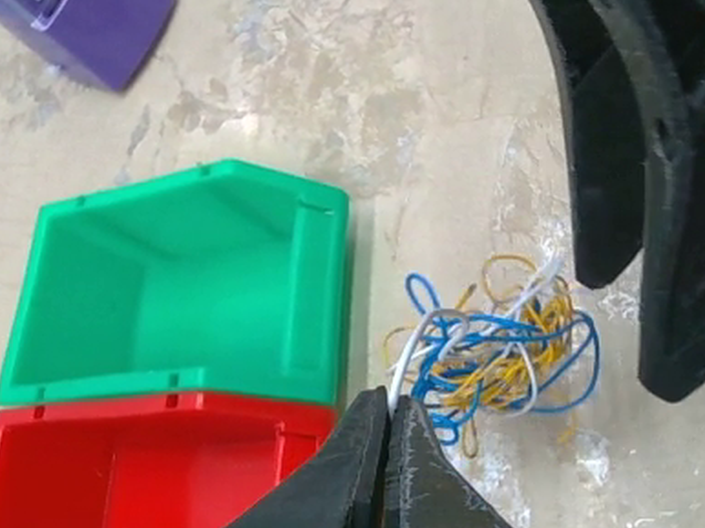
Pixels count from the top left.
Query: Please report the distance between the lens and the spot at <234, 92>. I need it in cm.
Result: Looks like 51.7 centimeters.
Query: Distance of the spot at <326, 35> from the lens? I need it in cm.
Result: Depth: 49.3 centimeters.
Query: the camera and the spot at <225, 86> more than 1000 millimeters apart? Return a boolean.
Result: False
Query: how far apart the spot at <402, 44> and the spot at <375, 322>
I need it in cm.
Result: Approximately 18.3 centimeters.
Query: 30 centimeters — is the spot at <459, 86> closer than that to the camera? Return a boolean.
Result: False
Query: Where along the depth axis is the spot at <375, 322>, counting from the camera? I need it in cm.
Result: 39.4 centimeters.
